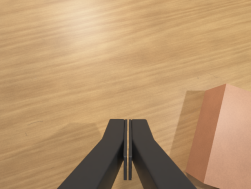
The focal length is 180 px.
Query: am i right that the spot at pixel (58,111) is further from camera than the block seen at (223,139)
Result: yes
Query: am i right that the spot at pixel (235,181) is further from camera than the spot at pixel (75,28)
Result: no
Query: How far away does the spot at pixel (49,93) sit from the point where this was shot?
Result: 13.9 centimeters.
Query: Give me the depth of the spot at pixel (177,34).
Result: Around 15.6 centimeters.
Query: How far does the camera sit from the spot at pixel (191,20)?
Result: 15.9 centimeters or so.
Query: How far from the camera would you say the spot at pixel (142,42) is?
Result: 15.2 centimeters from the camera.
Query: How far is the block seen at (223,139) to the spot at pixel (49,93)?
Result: About 12.8 centimeters, straight-line.
